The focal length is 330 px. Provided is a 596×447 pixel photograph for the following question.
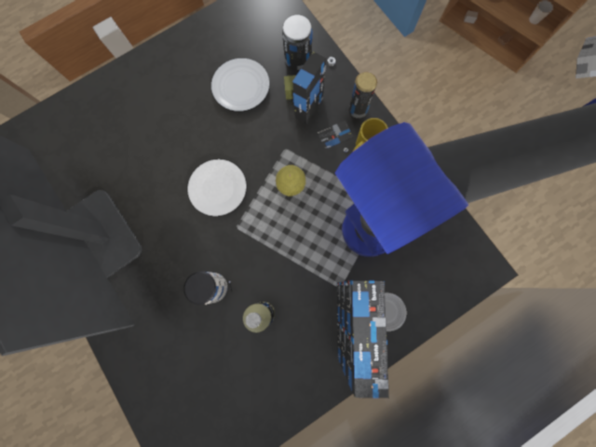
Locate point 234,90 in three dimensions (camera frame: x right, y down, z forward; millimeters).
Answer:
(-182, -380, 941)

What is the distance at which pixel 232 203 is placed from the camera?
87.1cm

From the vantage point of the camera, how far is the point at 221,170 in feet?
2.932

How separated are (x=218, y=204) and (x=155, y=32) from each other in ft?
5.335

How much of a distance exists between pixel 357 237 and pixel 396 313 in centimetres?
21.0

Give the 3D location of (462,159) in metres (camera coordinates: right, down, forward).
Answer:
(0.185, -0.072, 0.371)

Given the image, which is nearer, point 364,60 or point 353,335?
point 353,335

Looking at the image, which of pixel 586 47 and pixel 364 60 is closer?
pixel 586 47

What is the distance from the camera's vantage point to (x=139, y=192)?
0.896m

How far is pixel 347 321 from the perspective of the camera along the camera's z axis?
0.609 meters

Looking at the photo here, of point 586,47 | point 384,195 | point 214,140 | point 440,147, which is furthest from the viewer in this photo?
point 214,140

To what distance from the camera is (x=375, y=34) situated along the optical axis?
6.231 feet

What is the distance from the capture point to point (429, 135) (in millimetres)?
1775

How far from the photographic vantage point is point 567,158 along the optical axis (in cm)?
41.1

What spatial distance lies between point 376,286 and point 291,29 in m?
0.683

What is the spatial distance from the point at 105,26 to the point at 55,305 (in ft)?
5.081

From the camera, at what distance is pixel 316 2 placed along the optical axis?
1951 mm
